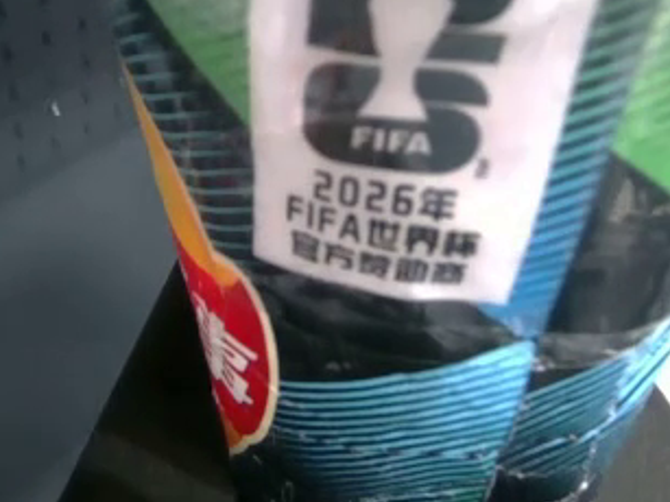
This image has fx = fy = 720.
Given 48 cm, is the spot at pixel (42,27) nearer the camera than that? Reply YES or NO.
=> YES
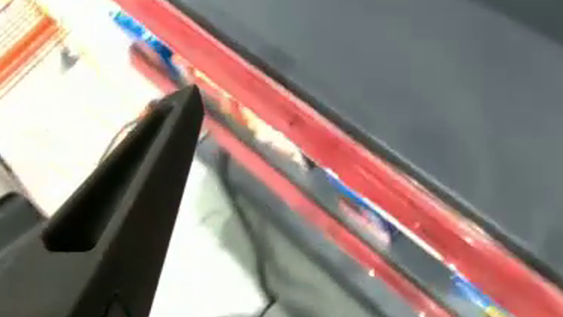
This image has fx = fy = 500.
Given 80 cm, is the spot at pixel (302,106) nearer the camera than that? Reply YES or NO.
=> YES
